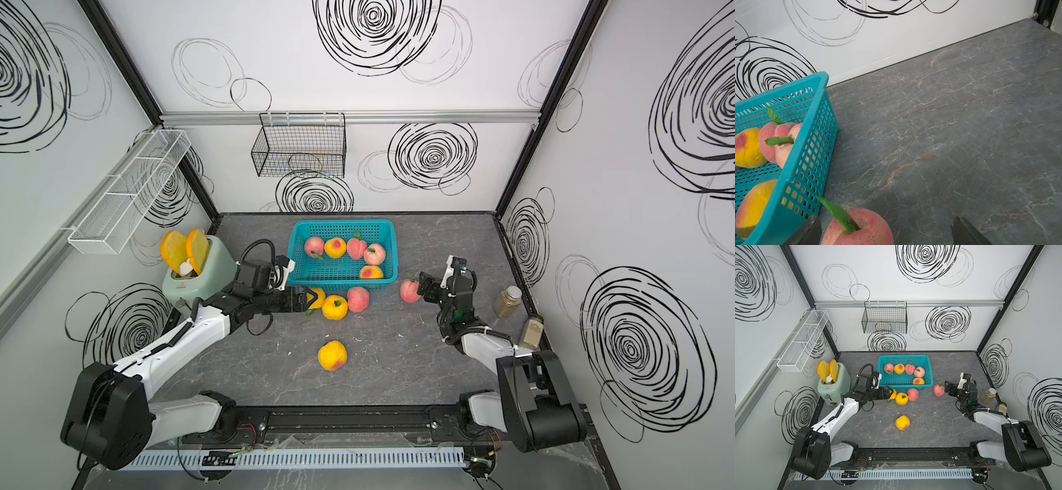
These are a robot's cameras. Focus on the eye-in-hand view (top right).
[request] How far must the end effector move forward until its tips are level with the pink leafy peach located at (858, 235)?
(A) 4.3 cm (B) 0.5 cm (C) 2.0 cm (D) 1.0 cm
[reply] (C)
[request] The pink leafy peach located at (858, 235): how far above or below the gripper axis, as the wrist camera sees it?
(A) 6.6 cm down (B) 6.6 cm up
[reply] (A)
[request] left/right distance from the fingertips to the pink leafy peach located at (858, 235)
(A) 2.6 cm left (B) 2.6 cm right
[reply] (A)
